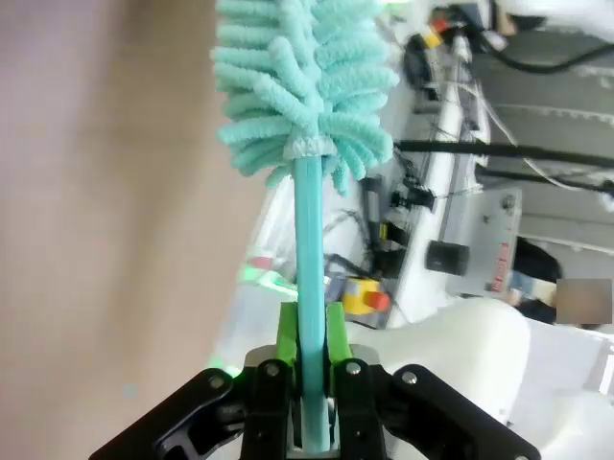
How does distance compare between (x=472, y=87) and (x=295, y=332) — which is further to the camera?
(x=472, y=87)

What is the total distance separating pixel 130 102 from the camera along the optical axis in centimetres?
21.5

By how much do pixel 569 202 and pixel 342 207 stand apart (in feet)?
7.94

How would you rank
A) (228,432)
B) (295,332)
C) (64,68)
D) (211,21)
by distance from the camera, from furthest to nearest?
(211,21), (64,68), (295,332), (228,432)

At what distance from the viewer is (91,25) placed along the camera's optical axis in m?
0.18

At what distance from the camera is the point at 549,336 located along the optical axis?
1.895 feet

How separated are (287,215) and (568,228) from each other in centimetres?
248.1

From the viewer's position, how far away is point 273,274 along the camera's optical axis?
54.8cm

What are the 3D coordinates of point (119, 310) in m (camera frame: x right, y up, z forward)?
(-0.140, -0.056, 0.231)

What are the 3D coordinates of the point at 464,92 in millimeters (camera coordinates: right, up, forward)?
(506, 459, 976)

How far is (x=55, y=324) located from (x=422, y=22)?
3.022ft

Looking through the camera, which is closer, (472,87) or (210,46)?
(210,46)

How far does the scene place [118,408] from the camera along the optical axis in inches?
9.12

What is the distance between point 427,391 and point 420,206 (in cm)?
77.4

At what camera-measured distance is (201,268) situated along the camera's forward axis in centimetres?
28.8

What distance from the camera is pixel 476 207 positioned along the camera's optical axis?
104.6cm

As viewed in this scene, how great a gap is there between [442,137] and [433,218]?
23.2 centimetres

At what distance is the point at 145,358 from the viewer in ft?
0.82

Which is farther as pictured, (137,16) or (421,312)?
(421,312)

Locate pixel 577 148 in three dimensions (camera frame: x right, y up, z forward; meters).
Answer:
(2.165, 0.699, 2.134)

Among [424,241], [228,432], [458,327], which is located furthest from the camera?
[424,241]

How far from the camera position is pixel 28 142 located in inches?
6.38

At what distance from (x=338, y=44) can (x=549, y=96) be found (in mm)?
3323
